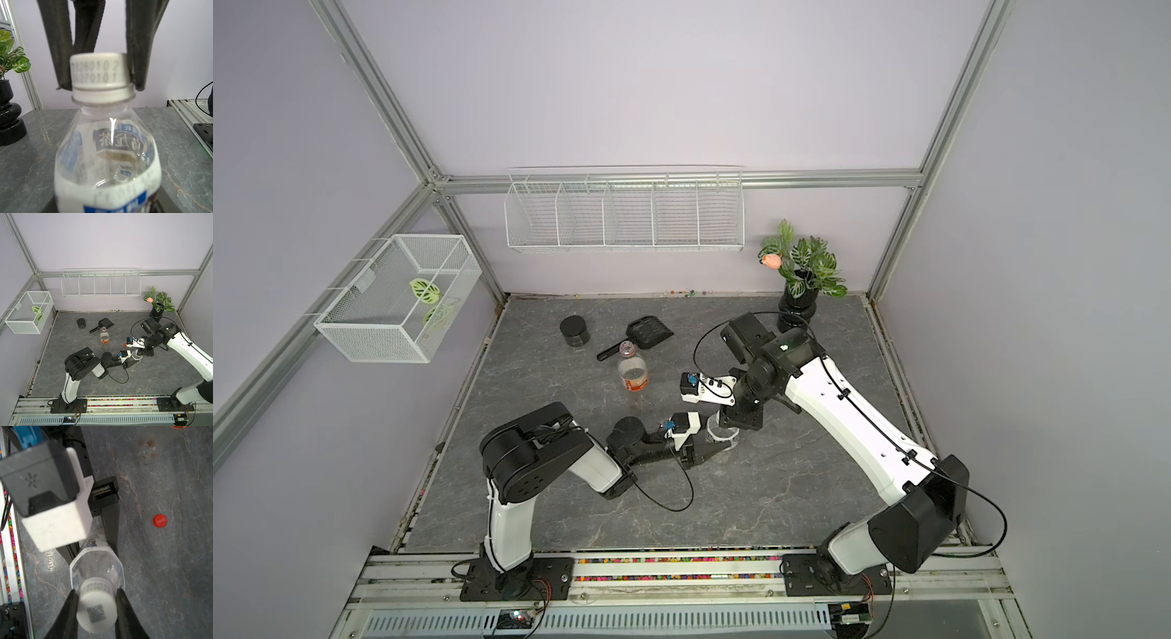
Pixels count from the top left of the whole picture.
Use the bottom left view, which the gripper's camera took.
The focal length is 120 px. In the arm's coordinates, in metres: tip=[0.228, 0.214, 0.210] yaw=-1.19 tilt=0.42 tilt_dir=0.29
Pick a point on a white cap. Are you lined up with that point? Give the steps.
White cap: pixel (96, 612)
Going straight down, the gripper lands at: (95, 597)
Error right in the picture ≈ -0.001 m
Error up in the picture ≈ -0.002 m
Picture right, in the arm's axes = (cos(yaw), sin(yaw)) = (cos(-1.19), sin(-1.19)) = (0.372, -0.928)
Picture up, in the arm's axes = (-sin(yaw), cos(yaw)) = (0.928, 0.372)
Move = error right × picture right + error up × picture up = -0.001 × (0.372, -0.928) + (-0.002) × (0.928, 0.372) = (-0.002, 0.000) m
New position = tip + move = (0.228, 0.214) + (-0.002, 0.000) = (0.226, 0.214) m
Distance to move = √((-0.002)² + 0.000²) = 0.002 m
Lined up (within 0.02 m)? 0.002 < 0.02, so yes
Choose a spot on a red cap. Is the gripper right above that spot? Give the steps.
Red cap: pixel (159, 520)
Going straight down, the gripper lands at: (95, 597)
Error right in the picture ≈ 0.158 m
Error up in the picture ≈ 0.062 m
Picture right, in the arm's axes = (cos(yaw), sin(yaw)) = (cos(-1.19), sin(-1.19)) = (0.372, -0.928)
Picture up, in the arm's axes = (-sin(yaw), cos(yaw)) = (0.928, 0.372)
Move = error right × picture right + error up × picture up = 0.158 × (0.372, -0.928) + 0.062 × (0.928, 0.372) = (0.116, -0.124) m
New position = tip + move = (0.228, 0.214) + (0.116, -0.124) = (0.344, 0.090) m
Distance to move = √(0.116² + (-0.124)²) = 0.170 m
Lined up (within 0.02 m)? 0.170 ≥ 0.02, so no
